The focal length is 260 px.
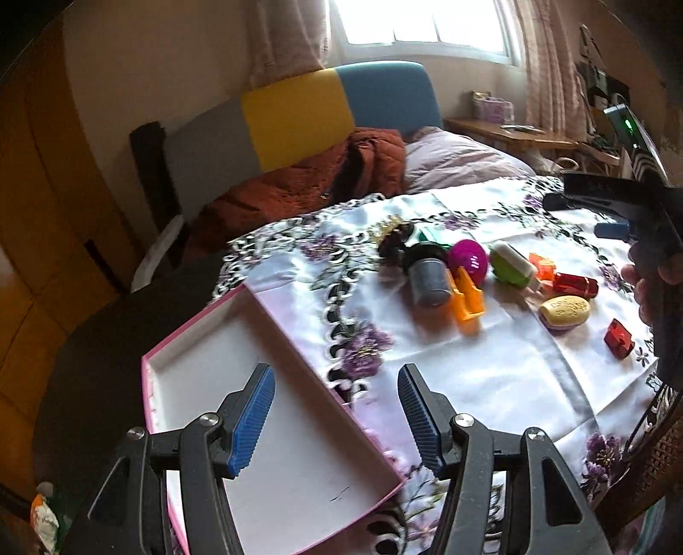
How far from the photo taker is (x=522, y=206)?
38.7 centimetres

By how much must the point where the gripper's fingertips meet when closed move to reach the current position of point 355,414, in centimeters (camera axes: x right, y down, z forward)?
(1.7, 6.6, 8.2)

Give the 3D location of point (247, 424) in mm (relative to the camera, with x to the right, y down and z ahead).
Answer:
(-30, 42, 78)

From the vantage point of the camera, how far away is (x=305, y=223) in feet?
1.55

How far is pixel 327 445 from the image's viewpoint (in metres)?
0.19

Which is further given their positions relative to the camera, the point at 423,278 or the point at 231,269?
the point at 231,269

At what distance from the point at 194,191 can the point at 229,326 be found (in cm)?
81.7

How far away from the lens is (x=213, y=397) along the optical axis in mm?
251

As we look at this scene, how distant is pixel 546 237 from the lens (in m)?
0.32

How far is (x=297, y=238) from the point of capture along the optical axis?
447 millimetres

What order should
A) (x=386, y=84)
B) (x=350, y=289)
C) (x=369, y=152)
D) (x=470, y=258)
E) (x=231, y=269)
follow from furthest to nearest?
(x=386, y=84), (x=369, y=152), (x=231, y=269), (x=350, y=289), (x=470, y=258)

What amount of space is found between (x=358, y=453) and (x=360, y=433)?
0.054 ft

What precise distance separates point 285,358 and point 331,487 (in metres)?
0.14

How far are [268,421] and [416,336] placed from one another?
6.48 inches

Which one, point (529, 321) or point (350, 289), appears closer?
point (529, 321)

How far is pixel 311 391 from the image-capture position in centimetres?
23.1

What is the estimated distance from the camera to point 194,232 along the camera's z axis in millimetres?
806

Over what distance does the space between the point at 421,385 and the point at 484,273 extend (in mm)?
222

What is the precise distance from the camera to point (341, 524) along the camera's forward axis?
141 millimetres

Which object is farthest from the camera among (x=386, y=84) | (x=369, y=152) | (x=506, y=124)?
(x=506, y=124)

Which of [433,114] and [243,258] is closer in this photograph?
[243,258]

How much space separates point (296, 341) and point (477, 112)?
58.87 inches

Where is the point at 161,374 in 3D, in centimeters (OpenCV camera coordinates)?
(-23.8, 10.3, 29.2)

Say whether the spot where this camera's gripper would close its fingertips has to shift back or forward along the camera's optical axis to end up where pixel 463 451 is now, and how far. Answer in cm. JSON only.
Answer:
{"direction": "back", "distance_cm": 6.9}

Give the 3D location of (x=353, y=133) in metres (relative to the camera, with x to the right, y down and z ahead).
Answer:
(0.057, -0.519, 0.709)

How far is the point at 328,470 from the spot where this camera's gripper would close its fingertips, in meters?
0.11

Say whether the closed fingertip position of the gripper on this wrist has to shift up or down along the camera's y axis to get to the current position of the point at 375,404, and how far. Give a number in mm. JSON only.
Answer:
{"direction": "down", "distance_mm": 56}
